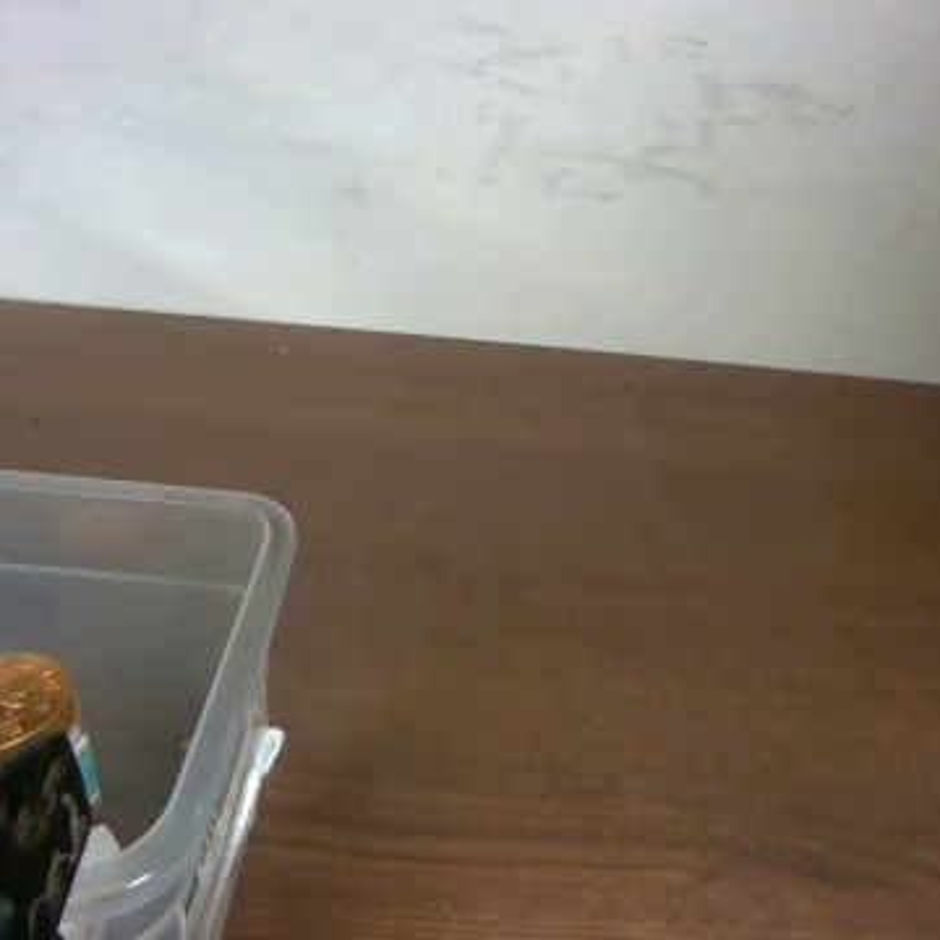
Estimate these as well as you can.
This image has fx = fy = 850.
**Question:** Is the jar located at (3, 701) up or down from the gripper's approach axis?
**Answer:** down

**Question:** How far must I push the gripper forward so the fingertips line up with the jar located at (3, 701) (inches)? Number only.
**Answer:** 4.6

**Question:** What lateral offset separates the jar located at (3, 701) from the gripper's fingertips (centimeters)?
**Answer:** left: 13.8

